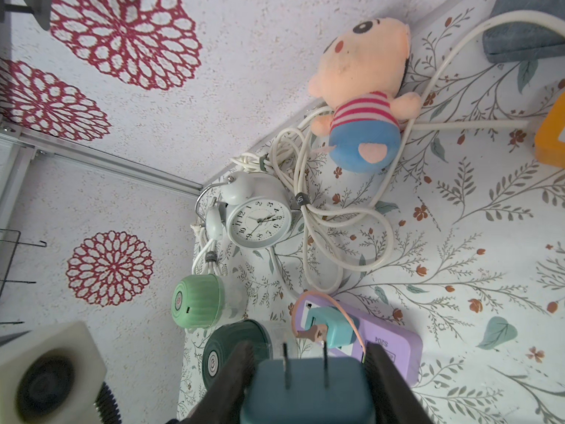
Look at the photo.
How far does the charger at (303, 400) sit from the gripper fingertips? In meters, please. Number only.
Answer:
0.017
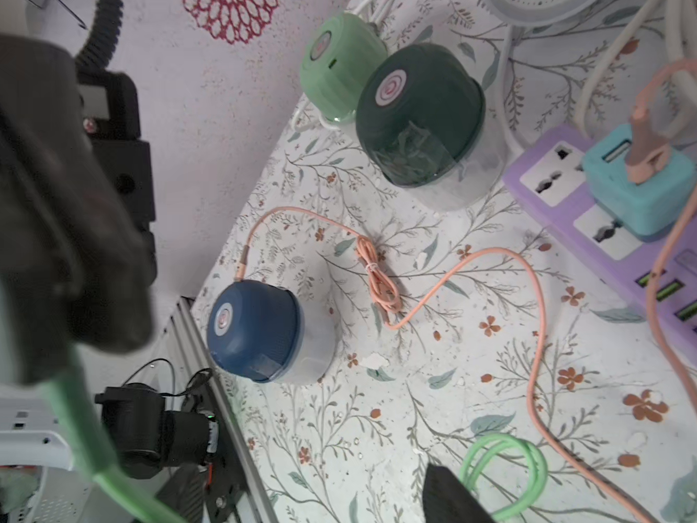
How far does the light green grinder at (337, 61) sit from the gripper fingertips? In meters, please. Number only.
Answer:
0.343
